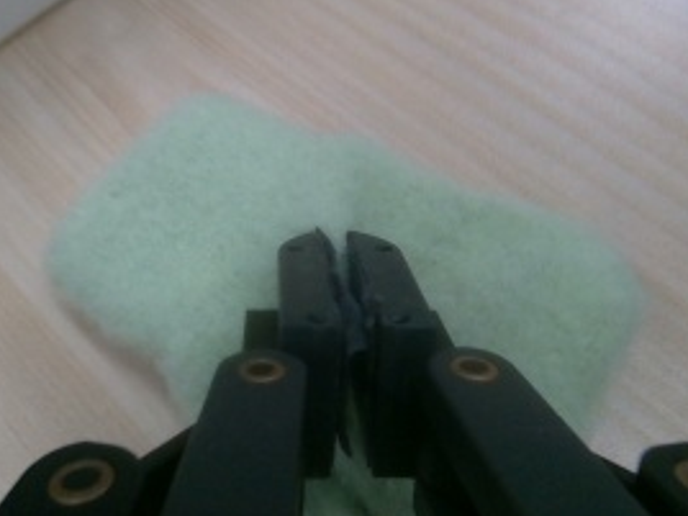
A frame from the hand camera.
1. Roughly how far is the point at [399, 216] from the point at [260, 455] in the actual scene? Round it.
around 7 centimetres
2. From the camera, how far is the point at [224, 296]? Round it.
around 11 centimetres
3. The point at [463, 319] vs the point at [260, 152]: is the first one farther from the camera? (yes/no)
no
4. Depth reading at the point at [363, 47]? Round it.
around 15 centimetres
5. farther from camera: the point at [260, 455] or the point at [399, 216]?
the point at [399, 216]
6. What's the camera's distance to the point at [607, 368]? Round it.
around 11 centimetres
